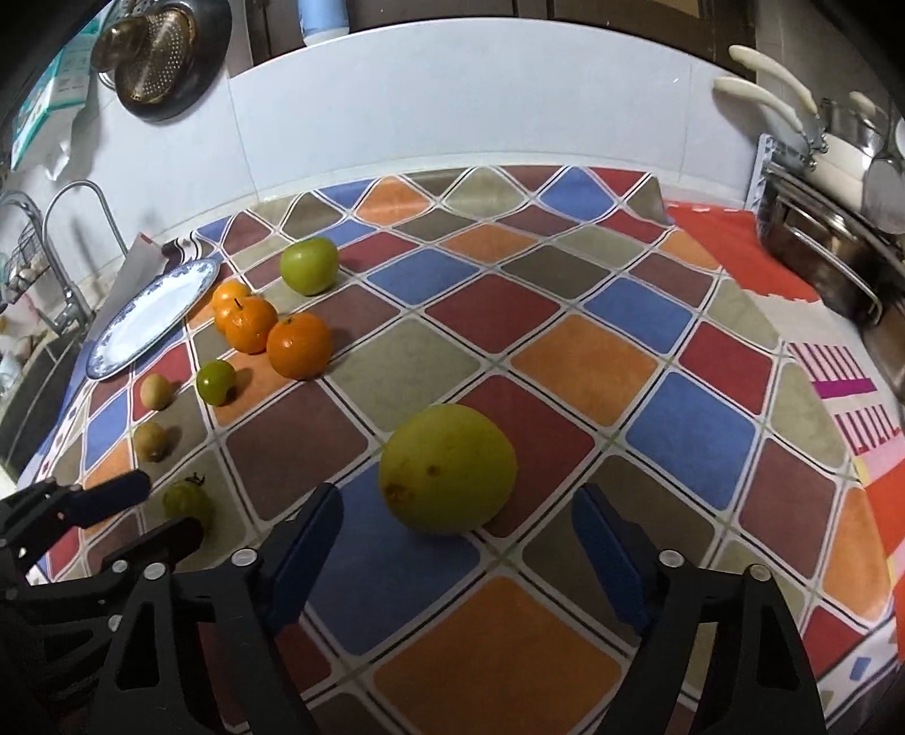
### If a robot misplaced the small yellow fruit at pixel <158, 401> onto the green fruit at pixel <309, 264>'s location, which direction in the image fixes it, right or left?
left

### If I nudge the large yellow-green fruit at pixel <447, 465> away from the green fruit at pixel <309, 264>, which way does it travel in the photo, right or left?
right

### Which way should the camera pan to push the small yellow fruit at pixel <158, 401> further from the centre of the view, left or right?
right

### Scanning this photo from bottom to top, which of the small yellow fruit at pixel <158, 401> or the green fruit at pixel <309, 264> do you reach last?
the green fruit

